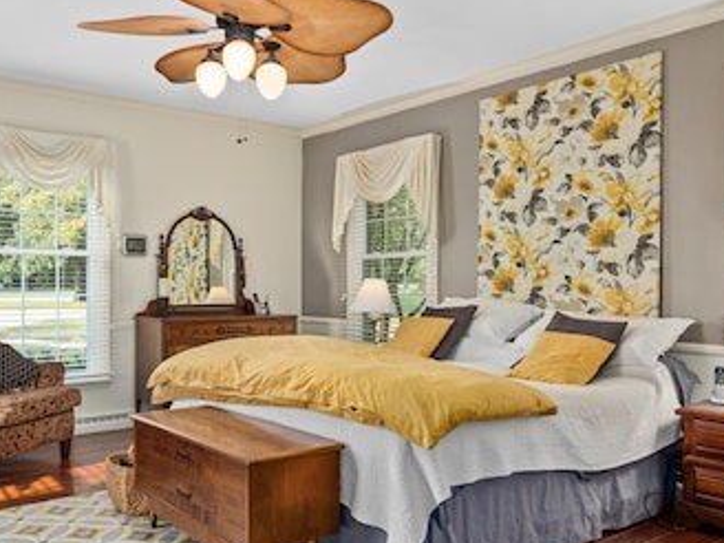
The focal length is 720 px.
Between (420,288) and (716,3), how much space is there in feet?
9.14

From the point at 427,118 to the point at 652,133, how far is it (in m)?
1.90

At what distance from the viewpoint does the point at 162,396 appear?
3975 mm

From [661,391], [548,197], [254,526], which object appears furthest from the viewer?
[548,197]

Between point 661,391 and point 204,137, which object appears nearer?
point 661,391

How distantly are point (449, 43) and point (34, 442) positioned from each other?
3.60 meters

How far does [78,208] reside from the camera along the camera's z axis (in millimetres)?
5609

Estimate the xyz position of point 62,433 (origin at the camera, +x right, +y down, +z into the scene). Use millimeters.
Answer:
(-1981, 1074, 4574)

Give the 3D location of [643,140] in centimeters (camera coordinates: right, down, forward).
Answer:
(163, -77, 440)

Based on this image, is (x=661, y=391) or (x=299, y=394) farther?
(x=661, y=391)

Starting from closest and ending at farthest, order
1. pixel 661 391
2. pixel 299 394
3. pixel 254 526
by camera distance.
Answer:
pixel 254 526 → pixel 299 394 → pixel 661 391

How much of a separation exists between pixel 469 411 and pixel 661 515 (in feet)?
5.54

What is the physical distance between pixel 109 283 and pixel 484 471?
3.84m

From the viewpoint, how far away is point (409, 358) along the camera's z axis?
402cm

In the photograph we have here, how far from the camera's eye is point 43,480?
4.20 metres

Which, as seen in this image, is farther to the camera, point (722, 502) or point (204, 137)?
point (204, 137)

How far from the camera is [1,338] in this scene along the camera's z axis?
17.0 ft

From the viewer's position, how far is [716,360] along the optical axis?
4081 mm

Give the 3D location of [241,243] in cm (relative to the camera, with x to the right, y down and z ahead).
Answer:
(-112, -25, 657)

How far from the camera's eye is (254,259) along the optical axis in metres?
6.68

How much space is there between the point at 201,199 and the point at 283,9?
376 cm

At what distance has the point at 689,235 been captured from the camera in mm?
4219

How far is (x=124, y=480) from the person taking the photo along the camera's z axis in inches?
139
